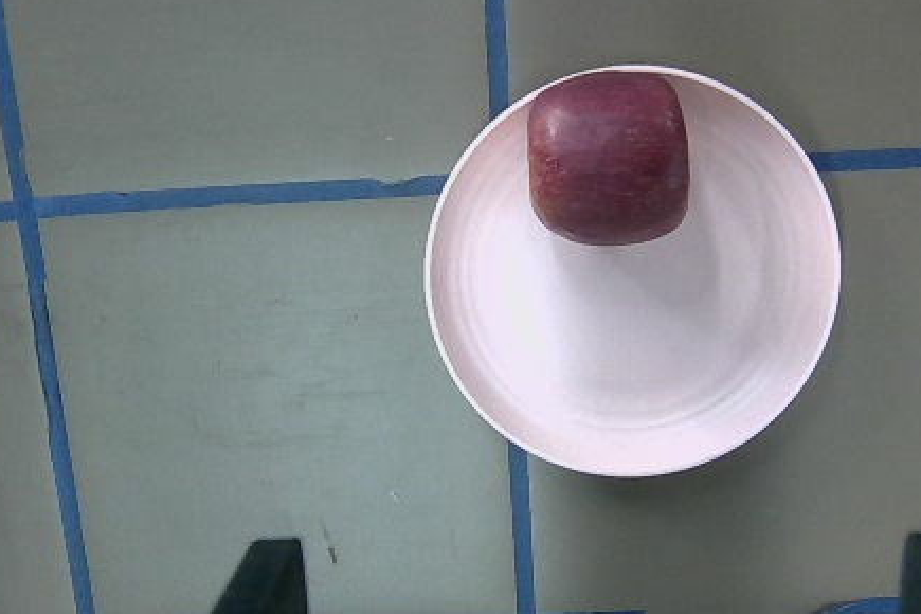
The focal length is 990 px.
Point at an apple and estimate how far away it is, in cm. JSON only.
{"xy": [608, 157], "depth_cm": 40.3}
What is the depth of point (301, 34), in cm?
47.3
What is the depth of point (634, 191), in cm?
40.7
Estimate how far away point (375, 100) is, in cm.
47.9
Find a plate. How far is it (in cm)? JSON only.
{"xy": [623, 358], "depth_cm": 49.8}
